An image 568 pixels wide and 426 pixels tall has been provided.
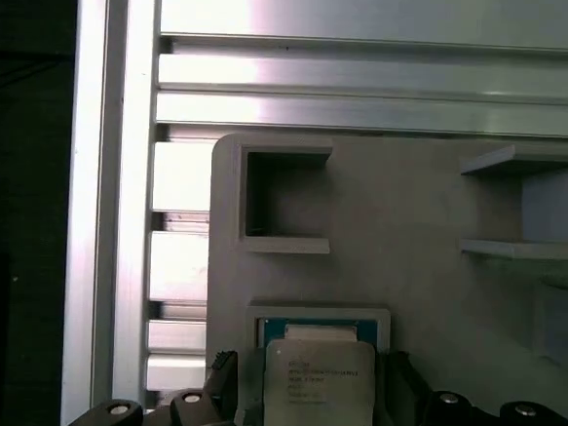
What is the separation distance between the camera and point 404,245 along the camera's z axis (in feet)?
0.544

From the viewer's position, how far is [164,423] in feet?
0.340

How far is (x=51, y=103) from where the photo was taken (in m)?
1.017

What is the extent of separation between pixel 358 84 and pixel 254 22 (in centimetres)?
5.4

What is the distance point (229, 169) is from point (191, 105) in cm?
3.5

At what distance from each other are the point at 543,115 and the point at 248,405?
0.180m

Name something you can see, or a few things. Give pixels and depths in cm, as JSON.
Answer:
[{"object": "cpu", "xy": [319, 388], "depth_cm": 14.8}]

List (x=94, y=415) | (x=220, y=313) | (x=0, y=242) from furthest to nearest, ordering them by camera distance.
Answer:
(x=0, y=242) > (x=220, y=313) > (x=94, y=415)

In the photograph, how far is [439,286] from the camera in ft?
0.542

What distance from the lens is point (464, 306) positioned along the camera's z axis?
0.165 metres

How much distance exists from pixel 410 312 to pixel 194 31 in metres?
0.157

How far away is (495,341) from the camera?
16.5cm

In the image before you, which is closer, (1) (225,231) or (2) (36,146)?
(1) (225,231)

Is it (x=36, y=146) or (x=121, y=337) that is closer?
(x=121, y=337)

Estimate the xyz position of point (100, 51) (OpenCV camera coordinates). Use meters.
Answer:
(-0.082, -0.073, 0.173)

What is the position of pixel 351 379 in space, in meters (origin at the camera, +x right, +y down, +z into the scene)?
(0.026, 0.064, 0.148)

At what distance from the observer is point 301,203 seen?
0.167m

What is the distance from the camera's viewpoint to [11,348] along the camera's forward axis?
1.005 m
